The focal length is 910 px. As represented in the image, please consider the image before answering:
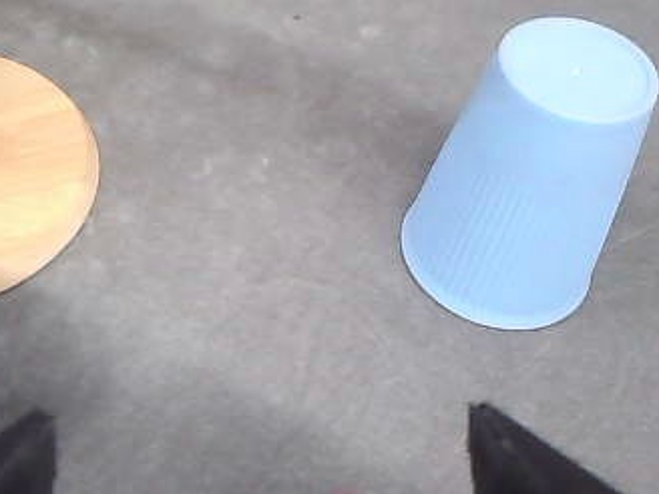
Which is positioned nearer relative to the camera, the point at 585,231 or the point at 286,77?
the point at 585,231

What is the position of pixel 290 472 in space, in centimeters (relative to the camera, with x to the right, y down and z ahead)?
(-1.4, 8.2, 33.4)

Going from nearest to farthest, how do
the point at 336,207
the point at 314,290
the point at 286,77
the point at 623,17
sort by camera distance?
the point at 314,290 < the point at 336,207 < the point at 286,77 < the point at 623,17

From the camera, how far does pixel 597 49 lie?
0.334 meters

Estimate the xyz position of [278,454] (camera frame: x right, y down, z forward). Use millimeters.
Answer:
(-19, 77, 337)

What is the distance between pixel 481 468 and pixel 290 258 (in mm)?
276

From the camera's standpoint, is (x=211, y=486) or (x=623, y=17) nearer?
(x=211, y=486)

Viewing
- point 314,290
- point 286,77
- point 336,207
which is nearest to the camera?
point 314,290

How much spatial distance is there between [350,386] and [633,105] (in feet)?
0.481

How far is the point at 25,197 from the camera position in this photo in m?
0.378

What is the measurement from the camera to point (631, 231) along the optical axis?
0.432 meters

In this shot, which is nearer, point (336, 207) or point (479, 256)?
point (479, 256)

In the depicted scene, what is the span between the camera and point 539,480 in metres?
0.104

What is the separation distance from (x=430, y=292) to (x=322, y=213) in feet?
0.200

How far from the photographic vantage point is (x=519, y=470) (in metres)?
0.107

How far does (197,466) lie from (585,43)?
20.8 cm

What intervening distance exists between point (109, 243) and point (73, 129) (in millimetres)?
60

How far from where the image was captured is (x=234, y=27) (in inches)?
19.00

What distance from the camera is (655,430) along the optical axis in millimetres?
367

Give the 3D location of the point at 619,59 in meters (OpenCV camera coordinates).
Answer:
(0.103, -0.067, 0.333)

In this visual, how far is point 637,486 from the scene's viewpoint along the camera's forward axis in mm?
352

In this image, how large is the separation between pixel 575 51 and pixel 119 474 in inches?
8.78

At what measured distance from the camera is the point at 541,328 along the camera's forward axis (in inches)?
15.35
